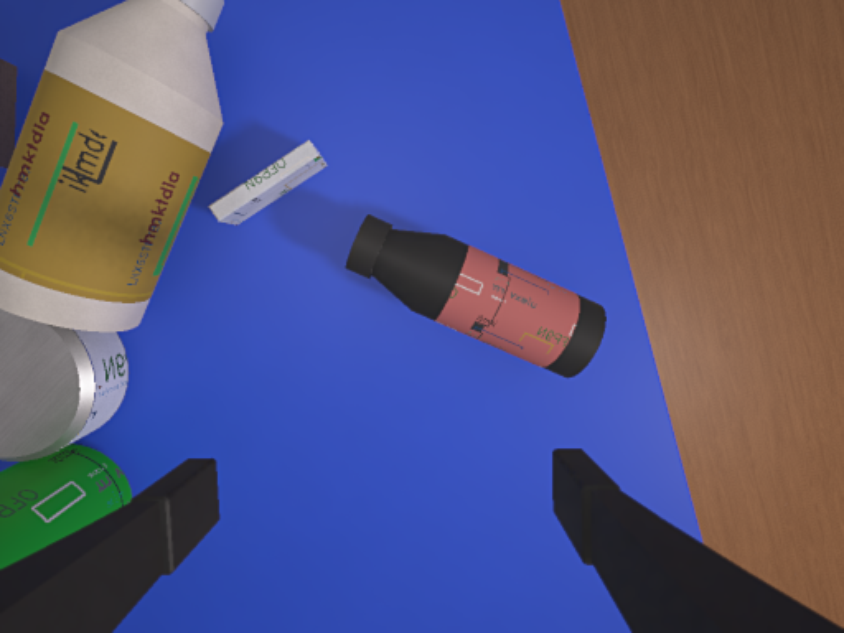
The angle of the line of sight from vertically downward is 8°.
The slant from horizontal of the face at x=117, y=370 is 90°.
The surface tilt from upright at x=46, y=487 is 0°.
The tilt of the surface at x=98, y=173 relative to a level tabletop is 25°.
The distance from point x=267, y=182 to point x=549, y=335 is 16 cm.
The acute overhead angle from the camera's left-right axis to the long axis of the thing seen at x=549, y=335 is 24°.
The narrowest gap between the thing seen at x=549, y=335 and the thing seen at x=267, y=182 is 4 cm.
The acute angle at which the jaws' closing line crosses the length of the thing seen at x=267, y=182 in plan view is 31°.
